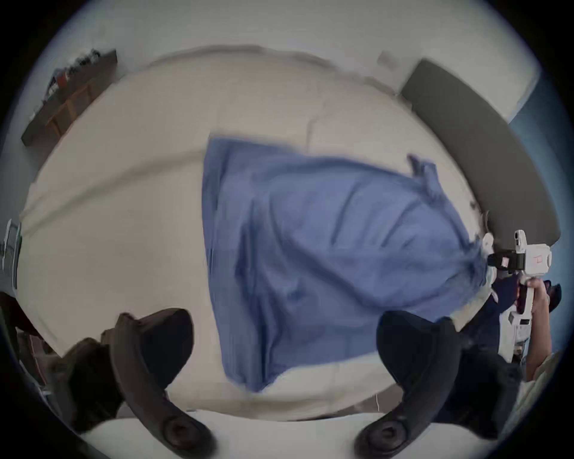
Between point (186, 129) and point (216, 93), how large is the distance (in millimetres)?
187

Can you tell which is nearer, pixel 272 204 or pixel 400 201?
pixel 272 204

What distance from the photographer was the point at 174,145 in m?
0.222

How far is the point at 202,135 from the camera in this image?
0.242 m

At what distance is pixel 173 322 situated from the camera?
2.24 inches

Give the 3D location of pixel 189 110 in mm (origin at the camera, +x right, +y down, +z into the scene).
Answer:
(-214, -264, 271)

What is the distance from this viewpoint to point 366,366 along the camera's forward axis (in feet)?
0.517

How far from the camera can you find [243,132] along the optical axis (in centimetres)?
26.4

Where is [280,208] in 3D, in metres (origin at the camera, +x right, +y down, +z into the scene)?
(-0.009, -0.028, 0.214)

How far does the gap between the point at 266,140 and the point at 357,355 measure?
353 millimetres

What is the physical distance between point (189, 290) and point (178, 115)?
348 millimetres

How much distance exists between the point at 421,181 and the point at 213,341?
1.779 ft

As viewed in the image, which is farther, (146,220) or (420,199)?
(420,199)

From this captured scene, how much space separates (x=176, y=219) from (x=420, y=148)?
0.811 metres

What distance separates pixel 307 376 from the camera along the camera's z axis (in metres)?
0.141

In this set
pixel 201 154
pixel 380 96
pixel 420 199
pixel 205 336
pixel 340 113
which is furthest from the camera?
pixel 380 96

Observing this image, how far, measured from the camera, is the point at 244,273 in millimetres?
175

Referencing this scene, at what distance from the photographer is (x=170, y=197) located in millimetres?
186

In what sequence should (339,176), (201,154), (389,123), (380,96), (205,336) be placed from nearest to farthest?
(205,336)
(201,154)
(339,176)
(389,123)
(380,96)

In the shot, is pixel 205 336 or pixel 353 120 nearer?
pixel 205 336

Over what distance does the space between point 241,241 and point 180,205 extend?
0.310ft

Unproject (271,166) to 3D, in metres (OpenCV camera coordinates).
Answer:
(-0.022, -0.094, 0.239)

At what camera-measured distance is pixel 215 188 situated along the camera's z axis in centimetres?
20.6
